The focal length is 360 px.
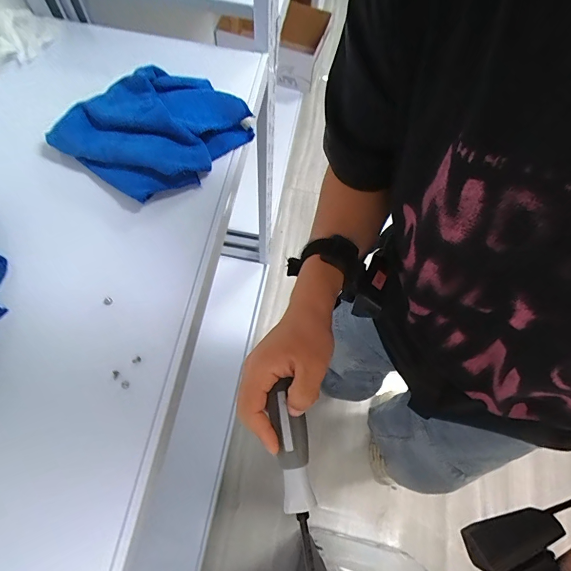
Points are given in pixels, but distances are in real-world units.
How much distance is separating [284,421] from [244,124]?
40.1cm

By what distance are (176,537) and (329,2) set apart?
2656mm

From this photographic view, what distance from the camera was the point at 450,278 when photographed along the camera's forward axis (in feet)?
1.008

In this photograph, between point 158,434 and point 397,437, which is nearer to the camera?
point 158,434

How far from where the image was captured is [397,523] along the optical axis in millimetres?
1136

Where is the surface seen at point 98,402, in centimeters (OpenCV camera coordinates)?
(-26.3, 16.4, 50.8)

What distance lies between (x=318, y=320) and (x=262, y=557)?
3.696ft

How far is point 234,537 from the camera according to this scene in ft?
3.667

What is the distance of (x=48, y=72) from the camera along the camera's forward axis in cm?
60.2

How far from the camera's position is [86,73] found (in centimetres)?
66.2

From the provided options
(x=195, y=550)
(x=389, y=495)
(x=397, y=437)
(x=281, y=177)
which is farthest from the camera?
(x=281, y=177)

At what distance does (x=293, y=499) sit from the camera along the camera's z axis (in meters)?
0.291

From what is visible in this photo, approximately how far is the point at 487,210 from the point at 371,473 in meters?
1.172

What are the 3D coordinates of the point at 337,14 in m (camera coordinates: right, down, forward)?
(0.309, -1.596, 2.127)

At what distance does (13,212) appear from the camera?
1.441 ft

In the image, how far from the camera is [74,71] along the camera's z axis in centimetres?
63.5

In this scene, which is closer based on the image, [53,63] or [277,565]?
[53,63]

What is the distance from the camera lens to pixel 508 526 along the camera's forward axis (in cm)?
29.4

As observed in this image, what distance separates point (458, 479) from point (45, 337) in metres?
0.695

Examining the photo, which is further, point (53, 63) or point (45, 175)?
point (53, 63)

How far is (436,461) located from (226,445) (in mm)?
695

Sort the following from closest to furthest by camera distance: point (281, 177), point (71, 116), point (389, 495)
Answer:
point (71, 116) < point (389, 495) < point (281, 177)

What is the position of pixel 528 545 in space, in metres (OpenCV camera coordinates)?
(0.186, 0.199, 0.276)
